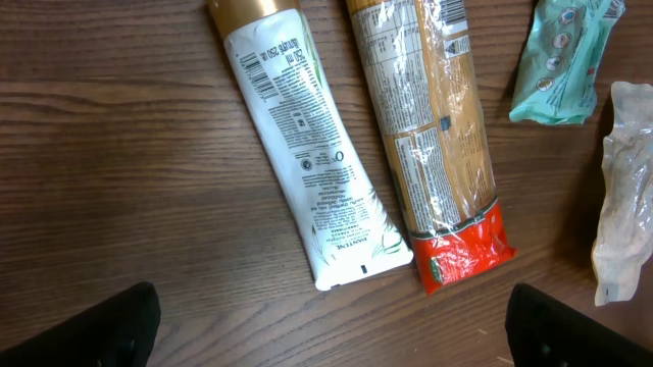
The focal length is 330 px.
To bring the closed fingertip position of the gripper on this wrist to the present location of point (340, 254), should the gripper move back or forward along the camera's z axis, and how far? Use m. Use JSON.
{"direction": "forward", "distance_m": 0.136}

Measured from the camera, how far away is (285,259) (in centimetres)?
24.9

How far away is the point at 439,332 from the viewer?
0.315 m

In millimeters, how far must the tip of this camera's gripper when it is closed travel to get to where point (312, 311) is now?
184

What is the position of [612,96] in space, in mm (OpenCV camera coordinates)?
(282, -87, 324)

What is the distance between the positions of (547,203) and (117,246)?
1.230 feet

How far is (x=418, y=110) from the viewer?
22.2 centimetres

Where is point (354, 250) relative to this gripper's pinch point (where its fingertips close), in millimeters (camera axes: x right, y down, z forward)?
(20, 12, 134)

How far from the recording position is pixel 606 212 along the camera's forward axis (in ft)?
1.053

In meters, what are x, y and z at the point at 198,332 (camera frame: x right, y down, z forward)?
(-0.093, 0.107, 0.238)

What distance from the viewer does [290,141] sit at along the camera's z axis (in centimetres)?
20.2

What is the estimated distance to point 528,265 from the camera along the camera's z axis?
33.8 centimetres

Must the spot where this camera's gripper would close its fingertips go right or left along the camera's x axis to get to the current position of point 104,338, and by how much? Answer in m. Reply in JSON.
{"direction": "left", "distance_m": 0.049}

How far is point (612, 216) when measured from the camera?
325mm

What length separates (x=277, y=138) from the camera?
0.205 meters

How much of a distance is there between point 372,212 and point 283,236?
2.80 inches

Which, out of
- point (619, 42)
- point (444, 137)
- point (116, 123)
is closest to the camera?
point (116, 123)

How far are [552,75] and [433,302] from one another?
0.218 m

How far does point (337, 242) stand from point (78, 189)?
163mm

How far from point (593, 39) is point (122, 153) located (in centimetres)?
35.4

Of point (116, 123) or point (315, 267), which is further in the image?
point (315, 267)

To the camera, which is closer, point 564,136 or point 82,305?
point 82,305

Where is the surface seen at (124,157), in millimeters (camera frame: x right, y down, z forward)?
(-124, -17, 201)

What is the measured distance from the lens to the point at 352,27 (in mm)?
217

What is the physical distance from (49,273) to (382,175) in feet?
0.754

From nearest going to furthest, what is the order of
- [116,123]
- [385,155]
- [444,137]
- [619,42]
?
[116,123]
[444,137]
[385,155]
[619,42]

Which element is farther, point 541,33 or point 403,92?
point 541,33
